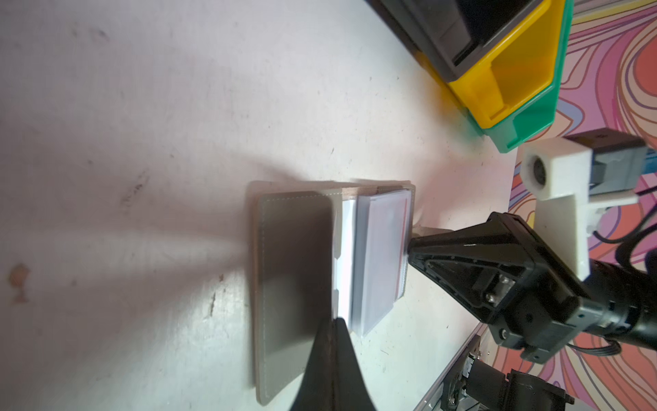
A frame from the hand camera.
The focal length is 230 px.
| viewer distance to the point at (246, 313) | 11.6 centimetres |
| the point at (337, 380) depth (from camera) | 6.3 centimetres |
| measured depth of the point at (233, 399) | 11.7 centimetres |
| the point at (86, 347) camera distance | 7.6 centimetres |
